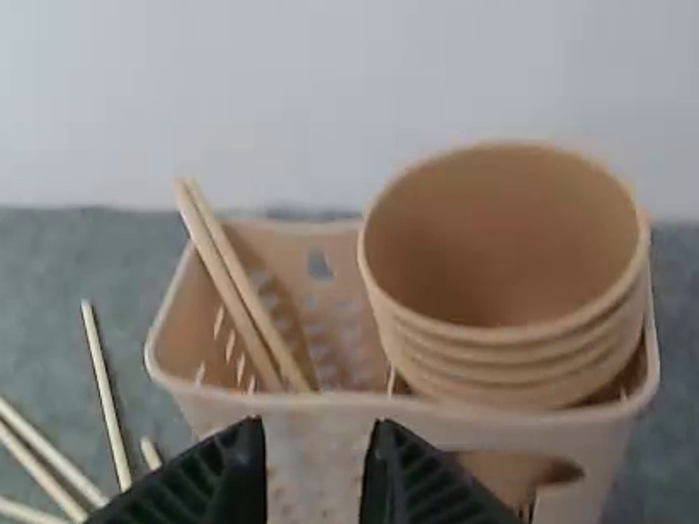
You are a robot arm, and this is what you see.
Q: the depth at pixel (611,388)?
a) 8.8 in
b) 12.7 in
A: a
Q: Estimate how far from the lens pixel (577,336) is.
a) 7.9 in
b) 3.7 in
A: a
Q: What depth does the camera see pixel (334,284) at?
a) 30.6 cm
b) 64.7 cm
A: a
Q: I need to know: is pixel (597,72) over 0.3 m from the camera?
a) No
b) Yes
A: b
